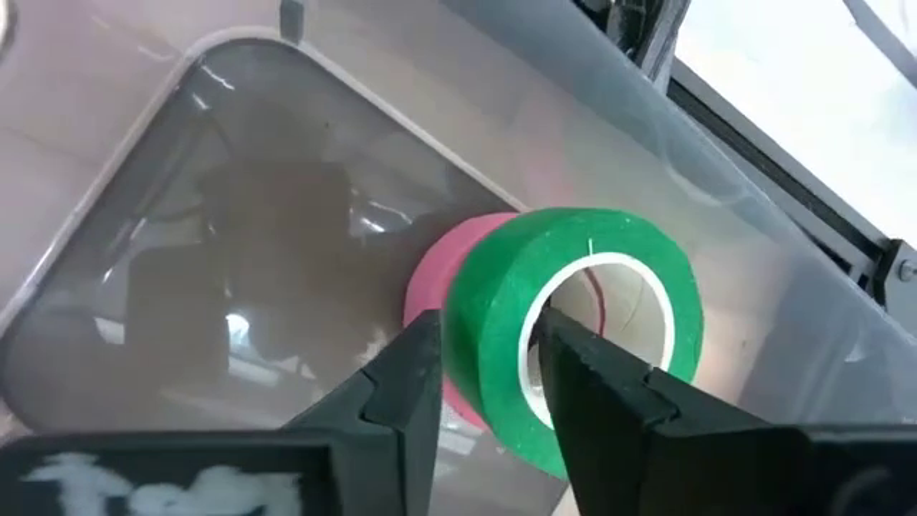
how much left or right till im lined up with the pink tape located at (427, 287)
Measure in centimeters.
1.9 cm to the left, approximately.
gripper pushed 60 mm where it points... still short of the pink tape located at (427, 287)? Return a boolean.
False
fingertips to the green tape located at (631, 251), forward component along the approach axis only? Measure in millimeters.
5 mm forward.
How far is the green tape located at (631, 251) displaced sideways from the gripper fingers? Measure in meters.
From here, 0.030 m to the right.
